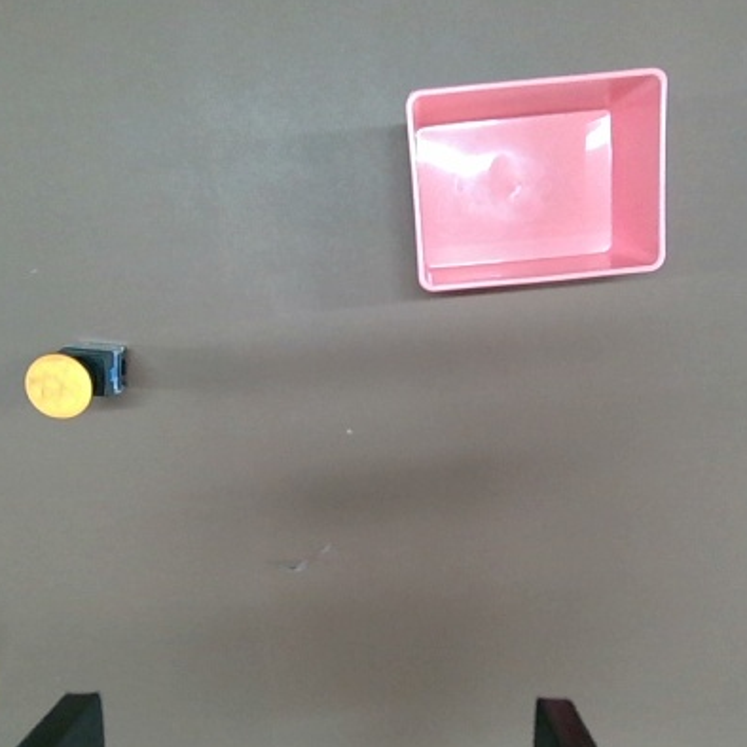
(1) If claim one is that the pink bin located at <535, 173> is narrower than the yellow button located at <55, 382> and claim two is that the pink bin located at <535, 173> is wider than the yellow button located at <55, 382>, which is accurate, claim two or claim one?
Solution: claim two
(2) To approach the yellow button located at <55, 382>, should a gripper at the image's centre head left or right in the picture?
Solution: left
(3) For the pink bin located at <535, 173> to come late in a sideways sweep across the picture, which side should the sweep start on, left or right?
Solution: left
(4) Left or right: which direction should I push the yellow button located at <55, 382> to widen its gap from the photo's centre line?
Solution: left
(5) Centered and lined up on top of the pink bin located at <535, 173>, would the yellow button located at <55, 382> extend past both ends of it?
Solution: no
